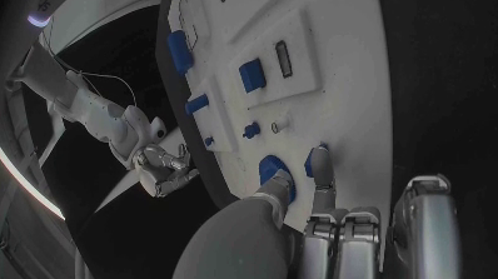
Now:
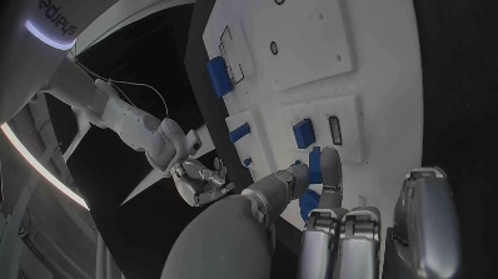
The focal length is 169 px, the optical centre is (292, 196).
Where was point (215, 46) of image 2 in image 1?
[177, 21]
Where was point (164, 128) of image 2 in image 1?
[127, 114]
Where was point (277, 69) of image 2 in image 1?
[226, 16]
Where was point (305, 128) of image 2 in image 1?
[252, 66]
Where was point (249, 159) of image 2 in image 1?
[211, 138]
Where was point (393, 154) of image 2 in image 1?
[353, 67]
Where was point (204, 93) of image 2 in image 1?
[171, 81]
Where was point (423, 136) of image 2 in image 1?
[387, 36]
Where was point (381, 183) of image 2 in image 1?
[343, 113]
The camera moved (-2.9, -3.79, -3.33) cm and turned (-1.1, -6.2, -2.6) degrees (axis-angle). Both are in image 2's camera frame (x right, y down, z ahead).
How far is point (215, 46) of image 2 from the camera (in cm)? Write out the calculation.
Same point in image 1: (177, 21)
Lens distortion: too large to triangulate
Depth by eye ≈ 24.9 cm
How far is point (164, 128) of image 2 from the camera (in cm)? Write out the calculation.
Same point in image 1: (127, 114)
Lens distortion: too large to triangulate
Depth by eye ≈ 30.4 cm
